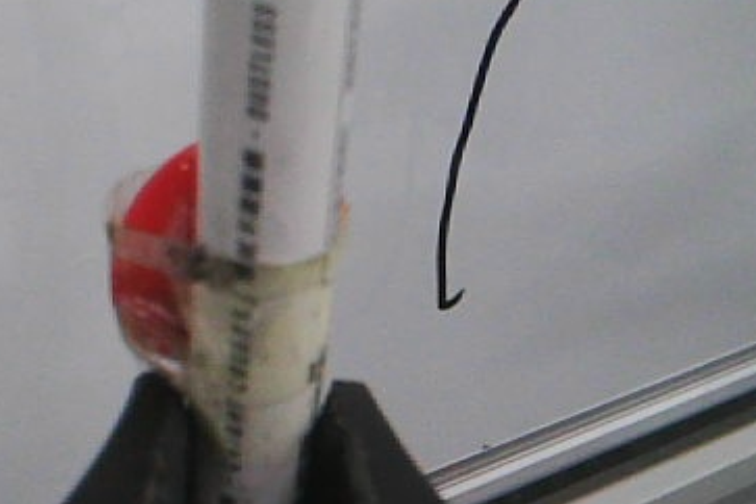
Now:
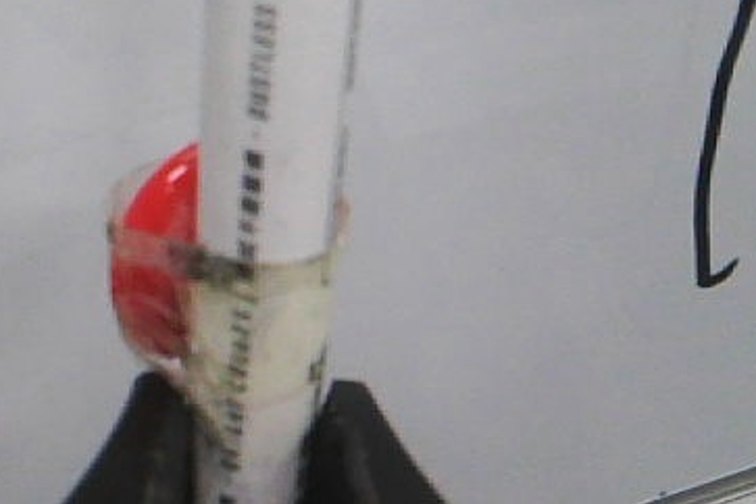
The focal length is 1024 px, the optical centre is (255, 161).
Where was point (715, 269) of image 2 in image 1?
[449, 296]
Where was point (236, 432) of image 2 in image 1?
moved
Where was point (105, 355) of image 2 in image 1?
[21, 347]
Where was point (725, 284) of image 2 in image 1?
[456, 308]
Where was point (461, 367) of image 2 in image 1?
hidden
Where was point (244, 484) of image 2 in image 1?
moved
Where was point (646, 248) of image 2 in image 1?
[406, 278]
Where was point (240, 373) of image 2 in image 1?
moved
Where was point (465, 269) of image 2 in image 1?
hidden
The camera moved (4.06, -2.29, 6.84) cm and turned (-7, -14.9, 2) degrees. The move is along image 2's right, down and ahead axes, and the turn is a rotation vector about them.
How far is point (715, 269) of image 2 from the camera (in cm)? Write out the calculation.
In image 1: (449, 296)
Lens distortion: small
With the camera's turn undone = (449, 296) rotated by (7, 14.9, -2) degrees = (746, 164)
Parallax in y = 164 - 269 = -105 px
Pixels from centre = 164 - 161 = 3 px
Depth = (focal length * move down - pixels from centre * move ahead) / parallax = (1024 * (-2.29) - 3 * 6.84) / (-105) = (-2344.96 - 20.52) / (-105) = -2365.48 / (-105) = 22.5 cm
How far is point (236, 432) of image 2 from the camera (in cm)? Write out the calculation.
In image 1: it moved, so can't triangulate
Estimated depth ~ 10.5 cm
